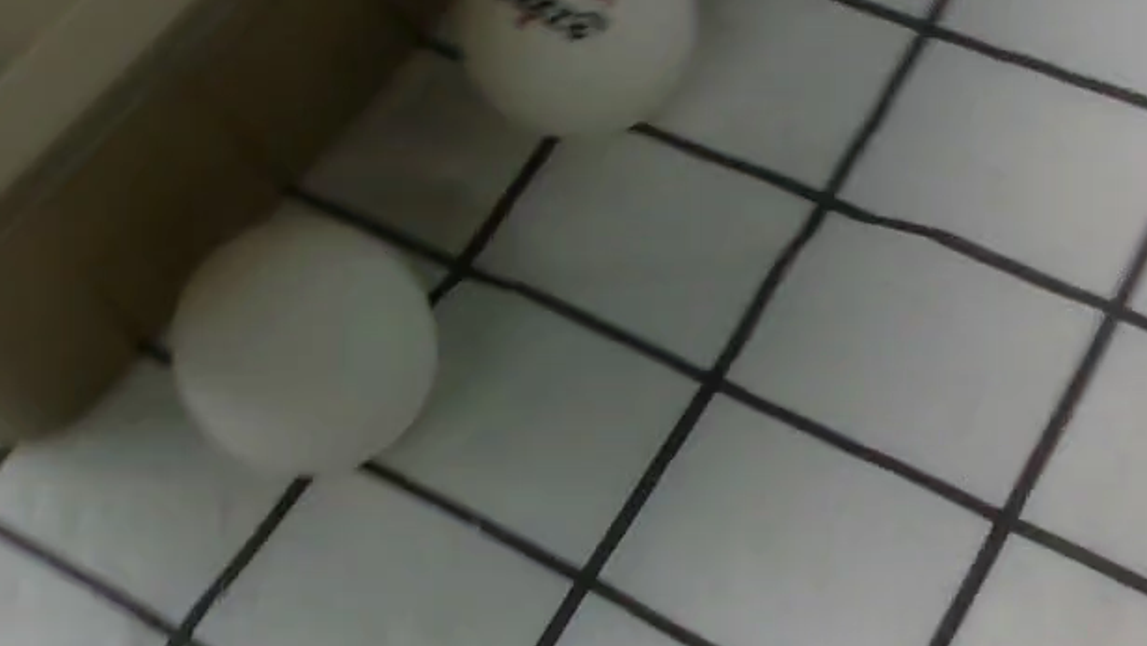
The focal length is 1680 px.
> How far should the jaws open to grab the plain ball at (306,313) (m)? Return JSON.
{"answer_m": 0.042}
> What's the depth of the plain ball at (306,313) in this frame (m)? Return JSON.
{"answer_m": 0.269}
